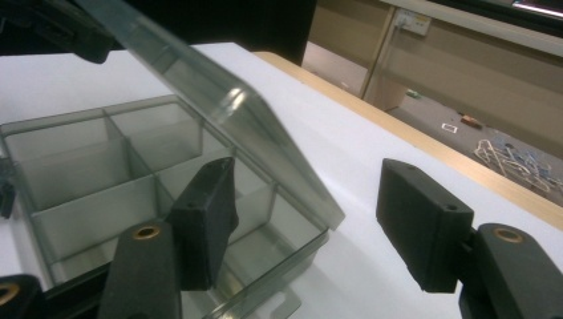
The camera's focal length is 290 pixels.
The range from the camera to point column 547, row 219 is 32.4 centimetres.
Relative to point column 263, row 285, point column 361, row 222 is further back by 9.7 centimetres.
Between point column 377, row 302 and point column 514, row 190, the one more in the foreground is point column 377, row 302.
Looking through the camera, point column 36, row 241 is about 13.5 centimetres away.
Point column 534, row 213 is at a depth of 33.1 centimetres.
The straight-line distance between point column 547, row 219 and point column 361, row 222 is 24.8 centimetres.
